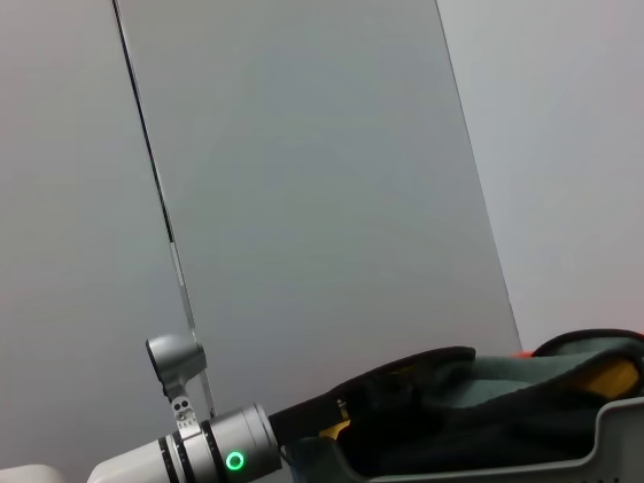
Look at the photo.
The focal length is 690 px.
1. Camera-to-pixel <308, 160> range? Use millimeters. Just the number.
877
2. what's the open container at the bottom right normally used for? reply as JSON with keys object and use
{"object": "bin", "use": "holding and carrying loose items"}
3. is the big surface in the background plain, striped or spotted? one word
Plain
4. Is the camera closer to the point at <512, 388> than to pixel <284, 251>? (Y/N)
Y
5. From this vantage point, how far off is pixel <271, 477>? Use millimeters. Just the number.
826
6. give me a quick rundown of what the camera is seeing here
A robot arm comes in from the lower left, with a small silver device clamped on it and its end reaching toward a grey bin. The bin holds a pile of dark and grey-green fabric items with some mustard yellow showing. Behind it all are plain pale grey panels or walls, and the view looks tilted.
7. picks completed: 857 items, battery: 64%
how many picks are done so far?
857 items have been picked so far.
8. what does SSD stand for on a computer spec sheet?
Solid-state drive
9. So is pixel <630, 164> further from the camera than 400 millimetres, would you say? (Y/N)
Y
